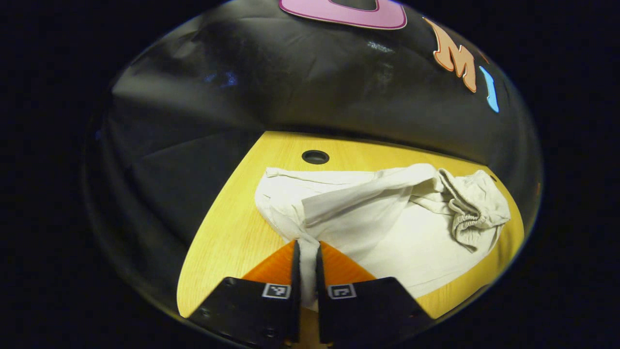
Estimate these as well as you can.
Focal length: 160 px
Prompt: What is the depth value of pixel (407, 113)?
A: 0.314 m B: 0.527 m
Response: A: 0.314 m

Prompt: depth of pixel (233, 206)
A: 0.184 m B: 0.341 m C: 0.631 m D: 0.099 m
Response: A: 0.184 m

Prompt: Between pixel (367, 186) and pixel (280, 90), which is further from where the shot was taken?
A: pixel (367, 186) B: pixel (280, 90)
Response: B: pixel (280, 90)

